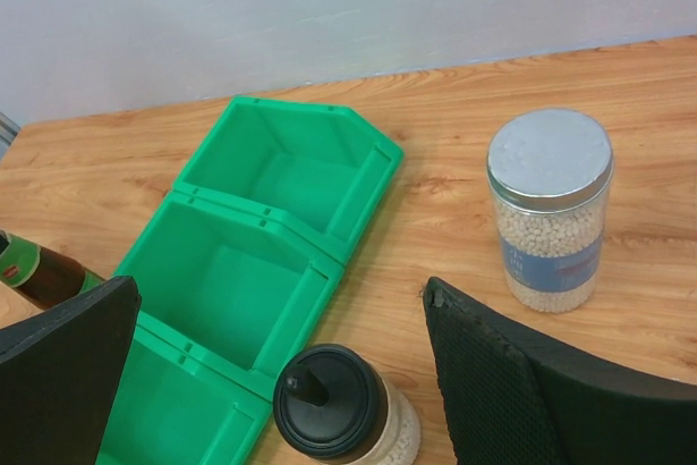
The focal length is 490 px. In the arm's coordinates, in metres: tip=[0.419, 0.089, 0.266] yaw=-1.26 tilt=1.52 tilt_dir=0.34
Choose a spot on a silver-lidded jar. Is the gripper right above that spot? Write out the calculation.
Silver-lidded jar: pixel (551, 150)
Spot straight below the gripper: (427, 454)
Error right in the image: about 0.107 m
Error up in the image: about 0.102 m
Image right, in the arm's axes = (cos(yaw), sin(yaw)) = (cos(-1.26), sin(-1.26)) = (0.306, -0.952)
Image up, in the arm's axes = (-sin(yaw), cos(yaw)) = (0.952, 0.306)
Move = error right * image right + error up * image up = 0.107 * (0.306, -0.952) + 0.102 * (0.952, 0.306) = (0.130, -0.071) m
Target = tip + move = (0.419, 0.089) + (0.130, -0.071) = (0.549, 0.018) m
Length of the move = sqrt(0.130^2 + (-0.071)^2) = 0.148 m
Lined up (within 0.02 m)? 0.148 >= 0.02, so no
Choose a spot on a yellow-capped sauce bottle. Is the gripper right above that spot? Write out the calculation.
Yellow-capped sauce bottle: pixel (36, 271)
Spot straight below the gripper: (427, 454)
Error right in the image: about -0.287 m
Error up in the image: about 0.142 m
Image right, in the arm's axes = (cos(yaw), sin(yaw)) = (cos(-1.26), sin(-1.26)) = (0.306, -0.952)
Image up, in the arm's axes = (-sin(yaw), cos(yaw)) = (0.952, 0.306)
Move = error right * image right + error up * image up = -0.287 * (0.306, -0.952) + 0.142 * (0.952, 0.306) = (0.047, 0.317) m
Target = tip + move = (0.419, 0.089) + (0.047, 0.317) = (0.466, 0.406) m
Length of the move = sqrt(0.047^2 + 0.317^2) = 0.320 m
Lined up (within 0.02 m)? 0.320 >= 0.02, so no
